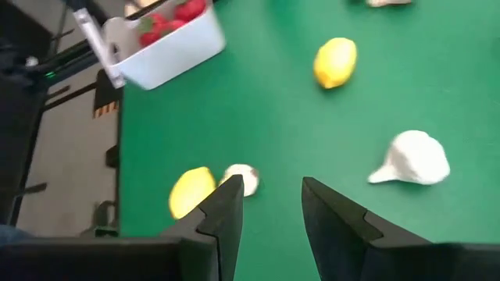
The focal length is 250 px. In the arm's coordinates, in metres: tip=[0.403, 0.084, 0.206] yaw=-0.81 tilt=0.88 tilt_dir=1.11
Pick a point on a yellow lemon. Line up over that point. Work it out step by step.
Yellow lemon: pixel (337, 53)
Going straight down, the gripper lands at: (332, 234)
Error right in the image ≈ 0.040 m
Error up in the image ≈ 0.210 m
Image right, in the arm's axes = (cos(yaw), sin(yaw)) = (cos(-0.81), sin(-0.81)) = (0.689, -0.724)
Image up, in the arm's axes = (-sin(yaw), cos(yaw)) = (0.724, 0.689)
Move = error right * image right + error up * image up = 0.040 * (0.689, -0.724) + 0.210 * (0.724, 0.689) = (0.180, 0.116) m
Target = tip + move = (0.403, 0.084) + (0.180, 0.116) = (0.583, 0.200) m
Length of the move = sqrt(0.180^2 + 0.116^2) = 0.214 m
Lined up before the move (within 0.02 m)? 0.214 >= 0.02, so no
